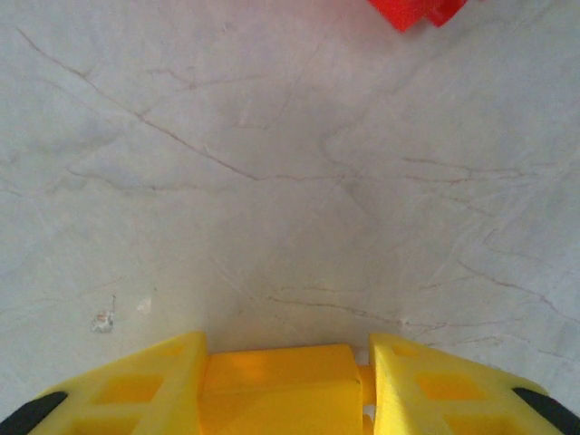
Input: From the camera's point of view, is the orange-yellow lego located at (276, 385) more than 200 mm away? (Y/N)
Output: N
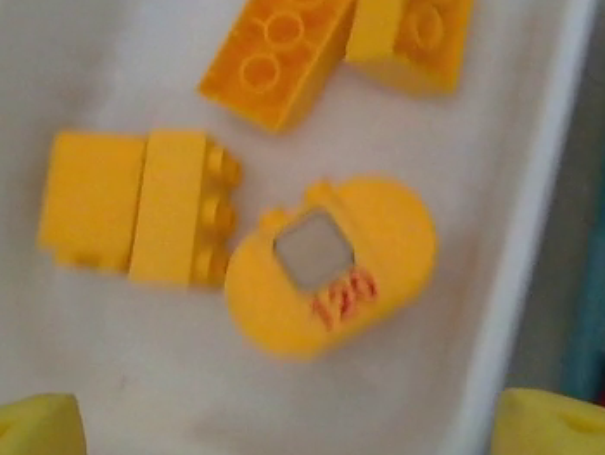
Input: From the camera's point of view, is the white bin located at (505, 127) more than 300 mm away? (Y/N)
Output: N
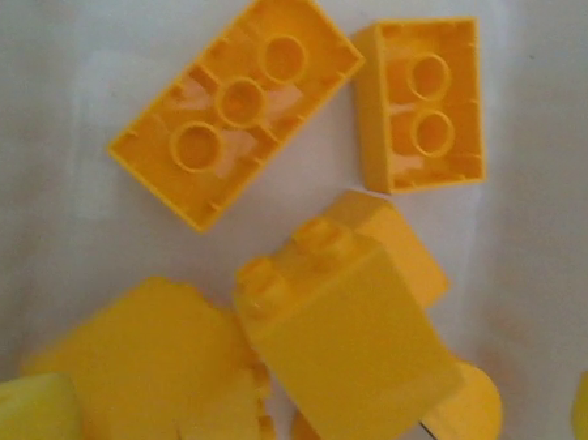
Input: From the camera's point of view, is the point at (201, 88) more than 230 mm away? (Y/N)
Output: N
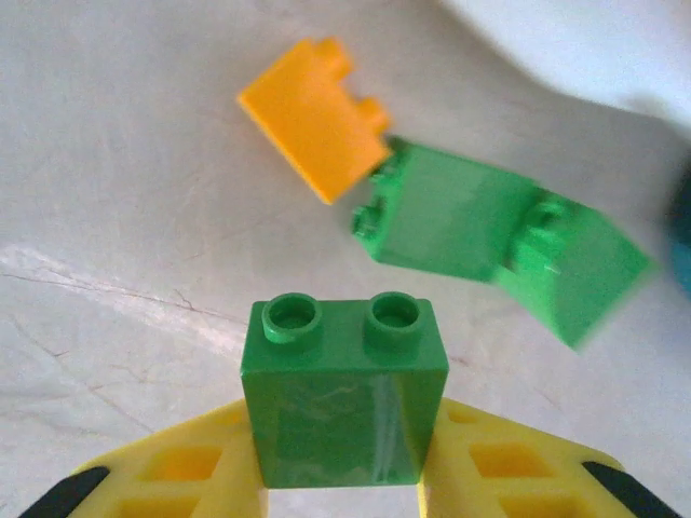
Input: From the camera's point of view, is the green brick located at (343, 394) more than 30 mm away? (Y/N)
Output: Y
